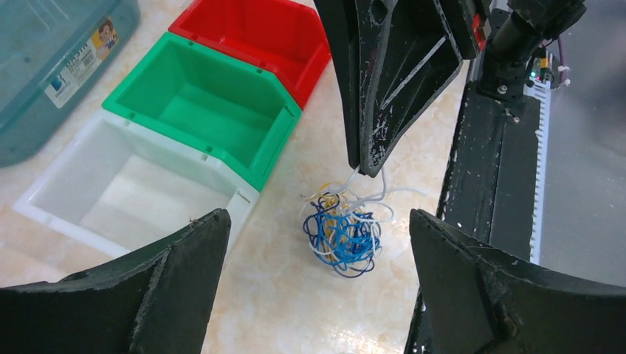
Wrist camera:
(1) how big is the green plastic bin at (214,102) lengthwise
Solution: around 183 mm
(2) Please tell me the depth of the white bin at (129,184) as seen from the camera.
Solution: around 374 mm
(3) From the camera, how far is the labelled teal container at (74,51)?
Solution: around 349 mm
